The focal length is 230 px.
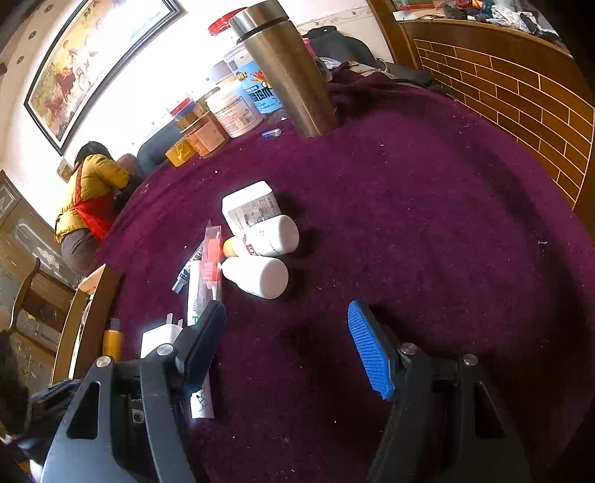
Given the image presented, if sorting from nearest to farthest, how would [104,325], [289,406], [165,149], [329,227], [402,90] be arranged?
[289,406]
[329,227]
[402,90]
[104,325]
[165,149]

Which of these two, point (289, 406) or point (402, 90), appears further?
point (402, 90)

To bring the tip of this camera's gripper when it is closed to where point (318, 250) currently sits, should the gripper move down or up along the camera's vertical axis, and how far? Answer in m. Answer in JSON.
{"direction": "up", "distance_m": 0.032}

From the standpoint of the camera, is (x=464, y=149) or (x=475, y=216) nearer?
(x=475, y=216)

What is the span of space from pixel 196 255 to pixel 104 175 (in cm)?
111.9

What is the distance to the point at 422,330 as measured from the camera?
96 mm

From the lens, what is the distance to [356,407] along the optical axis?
8.9 cm

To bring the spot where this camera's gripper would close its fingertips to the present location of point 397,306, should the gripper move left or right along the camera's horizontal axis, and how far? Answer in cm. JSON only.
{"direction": "right", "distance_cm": 6.0}

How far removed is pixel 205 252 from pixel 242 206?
0.053 meters

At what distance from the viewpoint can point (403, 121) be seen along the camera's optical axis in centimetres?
20.2

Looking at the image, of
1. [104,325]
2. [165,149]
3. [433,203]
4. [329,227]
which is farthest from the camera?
[165,149]

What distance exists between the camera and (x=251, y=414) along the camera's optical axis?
0.109 metres

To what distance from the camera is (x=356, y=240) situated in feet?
0.494

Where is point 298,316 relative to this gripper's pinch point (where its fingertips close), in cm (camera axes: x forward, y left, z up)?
(0.8, -0.7, -0.8)

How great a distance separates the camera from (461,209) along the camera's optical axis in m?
0.119

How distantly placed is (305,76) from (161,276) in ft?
0.957

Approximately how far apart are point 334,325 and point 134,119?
6.868ft

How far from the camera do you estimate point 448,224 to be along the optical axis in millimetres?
120

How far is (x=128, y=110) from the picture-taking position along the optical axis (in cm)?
130.8

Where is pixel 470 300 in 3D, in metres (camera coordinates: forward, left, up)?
(0.089, -0.098, -0.030)

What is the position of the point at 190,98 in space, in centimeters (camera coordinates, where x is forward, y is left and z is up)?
(36.6, 19.2, 29.4)

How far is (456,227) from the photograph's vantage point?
0.380 feet

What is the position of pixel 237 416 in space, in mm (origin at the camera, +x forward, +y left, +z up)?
(111, 30, -107)

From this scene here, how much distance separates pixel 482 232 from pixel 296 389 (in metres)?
0.145

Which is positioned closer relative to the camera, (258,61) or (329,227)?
(329,227)

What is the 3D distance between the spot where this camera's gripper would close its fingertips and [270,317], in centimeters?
2.4

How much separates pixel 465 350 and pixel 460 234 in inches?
2.75
